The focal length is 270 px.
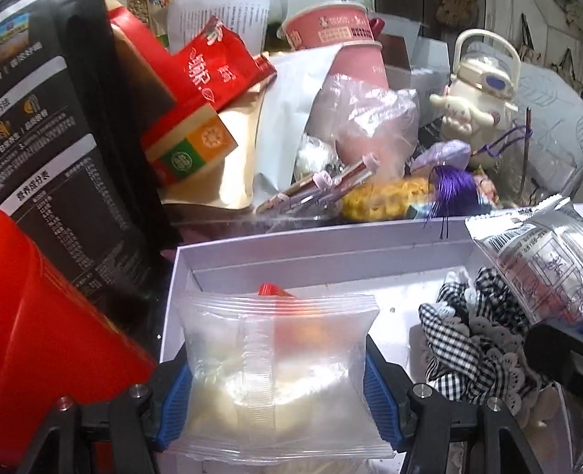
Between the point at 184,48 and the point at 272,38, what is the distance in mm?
114

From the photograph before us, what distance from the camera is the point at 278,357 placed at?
3.69 inches

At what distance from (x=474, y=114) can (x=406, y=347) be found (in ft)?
0.910

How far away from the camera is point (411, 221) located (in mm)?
157

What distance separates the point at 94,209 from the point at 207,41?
22.8cm

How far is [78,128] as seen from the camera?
0.097 m

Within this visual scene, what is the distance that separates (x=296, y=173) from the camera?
0.580ft

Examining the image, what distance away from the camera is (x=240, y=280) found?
17.6cm

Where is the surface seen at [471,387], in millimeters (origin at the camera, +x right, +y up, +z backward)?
(93, -72, -98)

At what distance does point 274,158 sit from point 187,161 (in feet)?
0.212

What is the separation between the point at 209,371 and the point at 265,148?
15.4cm

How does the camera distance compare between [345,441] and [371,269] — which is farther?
[371,269]

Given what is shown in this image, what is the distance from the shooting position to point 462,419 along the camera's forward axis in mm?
57

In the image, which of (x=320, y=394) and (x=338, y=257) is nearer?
(x=320, y=394)

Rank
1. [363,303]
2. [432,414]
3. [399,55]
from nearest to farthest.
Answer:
[432,414] < [363,303] < [399,55]

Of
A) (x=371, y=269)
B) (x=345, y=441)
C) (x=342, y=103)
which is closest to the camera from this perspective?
(x=345, y=441)

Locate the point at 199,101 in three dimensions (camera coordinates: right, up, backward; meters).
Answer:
(-0.049, 0.075, -0.129)

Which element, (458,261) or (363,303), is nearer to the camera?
(363,303)

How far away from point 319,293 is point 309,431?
10.8cm

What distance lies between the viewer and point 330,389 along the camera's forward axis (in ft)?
0.294

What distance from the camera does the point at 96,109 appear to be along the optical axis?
0.329ft

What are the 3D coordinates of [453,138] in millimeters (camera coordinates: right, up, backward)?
(211, 133, -292)

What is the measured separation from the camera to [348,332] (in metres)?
0.106
